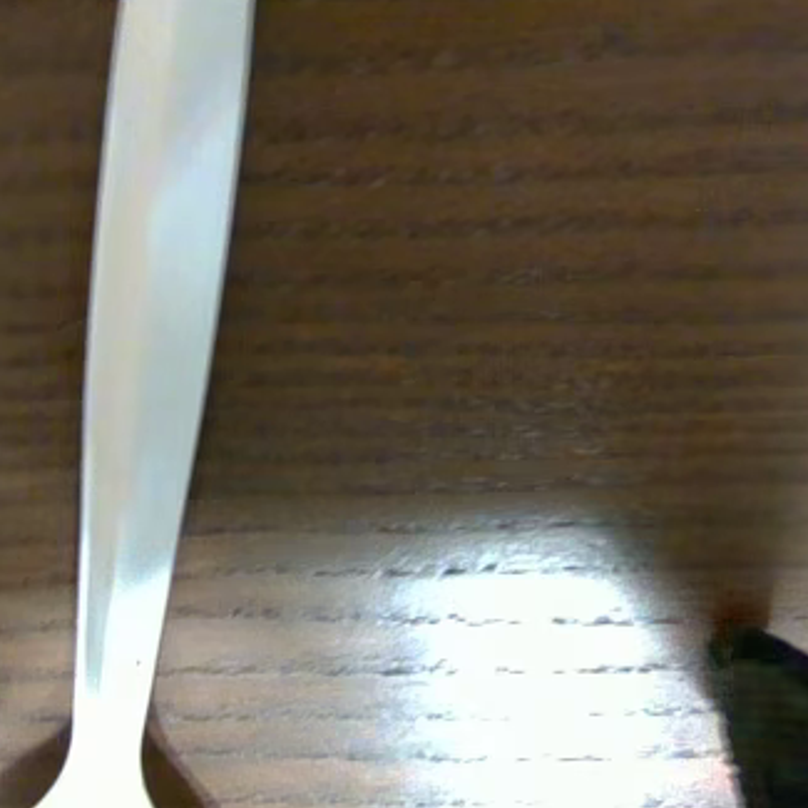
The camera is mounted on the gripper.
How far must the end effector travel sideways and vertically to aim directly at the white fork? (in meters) left: 0.013; up: 0.066
